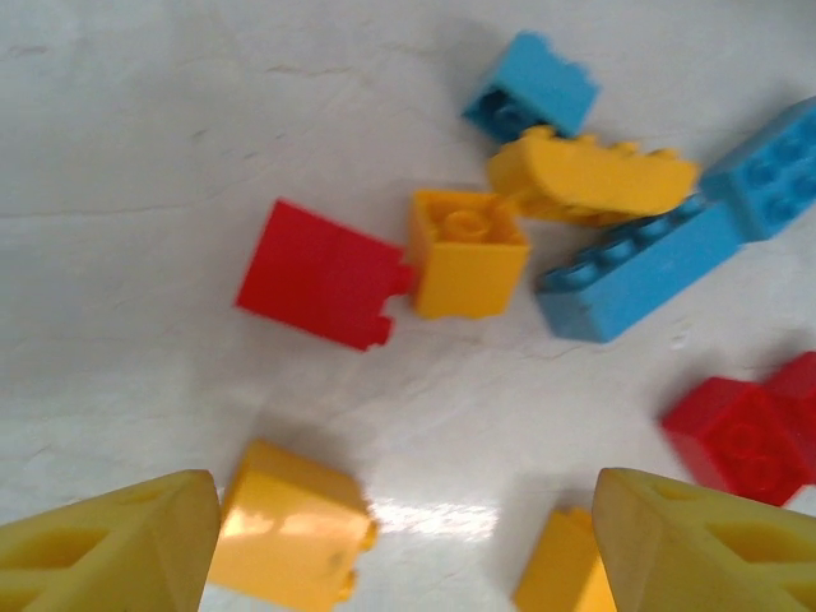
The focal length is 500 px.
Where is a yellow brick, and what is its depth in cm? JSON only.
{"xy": [468, 249], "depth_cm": 14.8}
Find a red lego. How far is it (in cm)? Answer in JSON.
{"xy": [321, 277], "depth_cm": 13.6}
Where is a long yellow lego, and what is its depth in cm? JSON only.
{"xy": [582, 181], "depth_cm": 15.5}
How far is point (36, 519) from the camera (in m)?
0.070
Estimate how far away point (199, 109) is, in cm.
15.8
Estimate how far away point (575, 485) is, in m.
0.191
